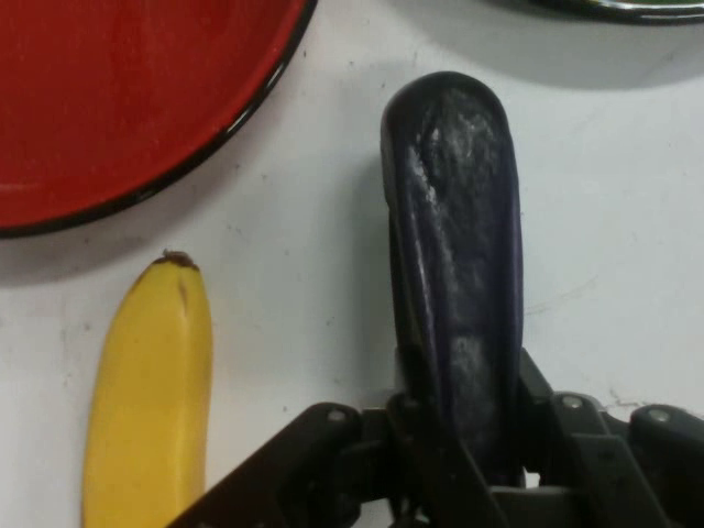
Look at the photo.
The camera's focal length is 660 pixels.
The depth of the eggplant at (457, 253) is 159 millimetres.
The depth of the spot at pixel (198, 433) is 220 millimetres.
The depth of the spot at pixel (44, 155) is 241 millimetres.
The depth of the spot at pixel (70, 116) is 242 millimetres.
The depth of the spot at pixel (296, 237) is 239 millimetres.
The depth of the spot at pixel (615, 293) is 229 millimetres.
